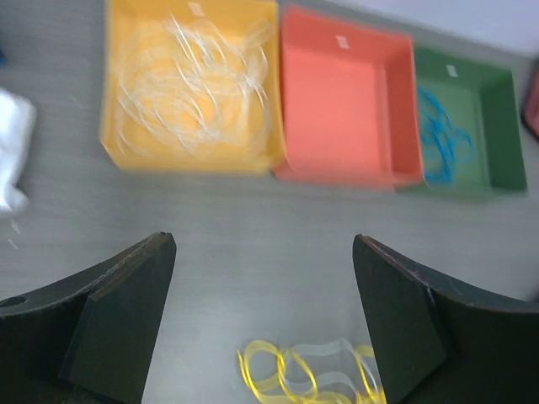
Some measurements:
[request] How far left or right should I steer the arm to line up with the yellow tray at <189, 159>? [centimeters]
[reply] I'd say 7.6 cm to the left.
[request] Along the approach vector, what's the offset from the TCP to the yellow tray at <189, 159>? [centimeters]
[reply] About 16.7 cm.
